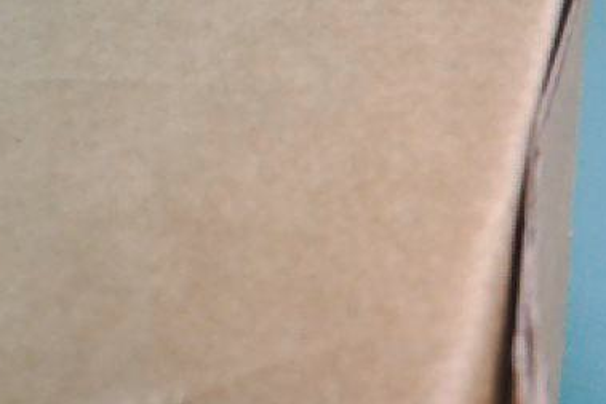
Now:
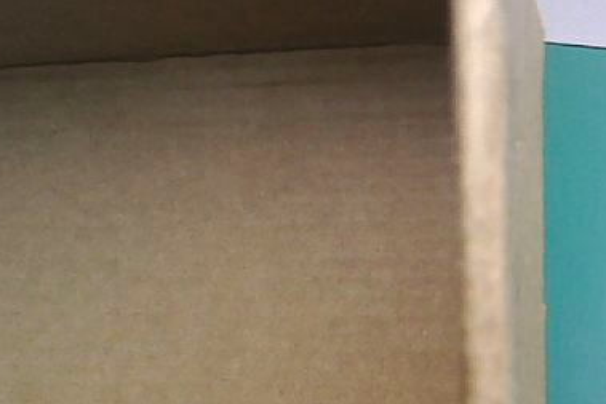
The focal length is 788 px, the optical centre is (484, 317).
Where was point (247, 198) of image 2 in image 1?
out of view
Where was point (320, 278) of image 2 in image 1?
out of view
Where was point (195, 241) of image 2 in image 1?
out of view
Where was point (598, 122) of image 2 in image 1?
out of view
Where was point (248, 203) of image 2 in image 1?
out of view
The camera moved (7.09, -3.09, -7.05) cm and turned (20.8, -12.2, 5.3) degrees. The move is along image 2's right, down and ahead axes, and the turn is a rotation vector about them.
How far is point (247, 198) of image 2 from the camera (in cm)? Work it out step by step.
Match in image 1: out of view, so can't triangulate
Depth: about 16.4 cm
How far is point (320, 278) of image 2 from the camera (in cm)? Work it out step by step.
Match in image 1: out of view, so can't triangulate
Depth: about 16.1 cm
